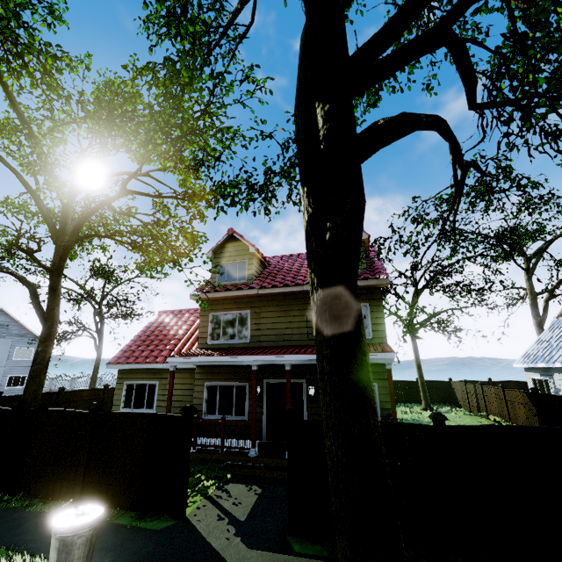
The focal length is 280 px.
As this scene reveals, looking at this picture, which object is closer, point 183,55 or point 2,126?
point 183,55

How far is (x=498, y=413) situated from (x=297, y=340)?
41.4 feet

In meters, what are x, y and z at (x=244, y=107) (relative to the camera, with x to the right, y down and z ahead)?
(-1.34, -6.37, 10.33)

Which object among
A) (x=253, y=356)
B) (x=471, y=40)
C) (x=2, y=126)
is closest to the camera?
(x=471, y=40)

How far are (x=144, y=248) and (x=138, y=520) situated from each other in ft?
41.3

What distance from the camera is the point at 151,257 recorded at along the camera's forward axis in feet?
52.3

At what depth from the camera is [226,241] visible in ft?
45.1

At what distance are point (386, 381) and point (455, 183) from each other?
6.86 metres

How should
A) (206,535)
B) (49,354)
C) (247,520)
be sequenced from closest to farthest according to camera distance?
1. (206,535)
2. (247,520)
3. (49,354)

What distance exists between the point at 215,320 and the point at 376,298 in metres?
7.03

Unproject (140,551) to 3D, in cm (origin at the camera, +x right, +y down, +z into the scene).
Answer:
(-252, 485, 503)

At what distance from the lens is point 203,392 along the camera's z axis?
11906mm

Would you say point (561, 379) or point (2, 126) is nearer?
point (2, 126)

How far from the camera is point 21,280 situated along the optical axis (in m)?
12.9

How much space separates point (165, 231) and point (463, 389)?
22.1 m

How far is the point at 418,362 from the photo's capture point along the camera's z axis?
2102 centimetres

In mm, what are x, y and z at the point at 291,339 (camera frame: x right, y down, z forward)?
(450, 2396, 11531)

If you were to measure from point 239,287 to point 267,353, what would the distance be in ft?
13.1

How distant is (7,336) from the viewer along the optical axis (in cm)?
3108

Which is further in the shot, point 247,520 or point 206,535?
point 247,520

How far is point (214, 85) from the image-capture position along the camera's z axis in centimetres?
761

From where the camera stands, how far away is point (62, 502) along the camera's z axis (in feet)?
22.5

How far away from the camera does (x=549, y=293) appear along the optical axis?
27859 millimetres
